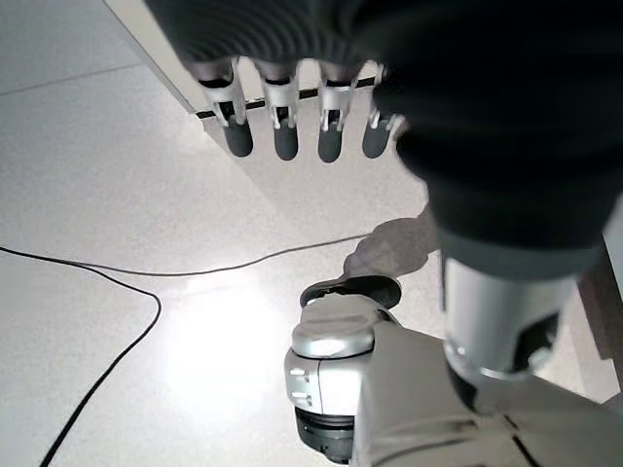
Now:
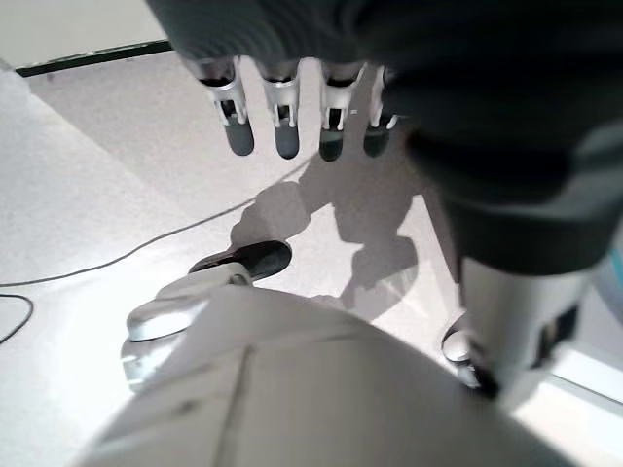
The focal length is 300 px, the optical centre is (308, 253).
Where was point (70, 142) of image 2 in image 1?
[226, 171]
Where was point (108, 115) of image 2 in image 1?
[258, 150]
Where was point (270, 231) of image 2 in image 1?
[381, 266]
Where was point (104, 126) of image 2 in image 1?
[253, 160]
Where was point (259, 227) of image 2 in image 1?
[371, 260]
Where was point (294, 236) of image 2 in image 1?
[405, 275]
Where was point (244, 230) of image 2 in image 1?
[357, 261]
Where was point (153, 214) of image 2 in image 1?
[278, 236]
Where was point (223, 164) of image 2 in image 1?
[343, 197]
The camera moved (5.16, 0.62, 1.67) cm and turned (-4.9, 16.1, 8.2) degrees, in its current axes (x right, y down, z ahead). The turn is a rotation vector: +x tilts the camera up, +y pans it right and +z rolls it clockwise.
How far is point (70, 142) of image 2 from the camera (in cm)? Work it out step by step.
Match in image 1: (226, 171)
Lens distortion: too large to triangulate
Depth by eye ~ 59.5 cm
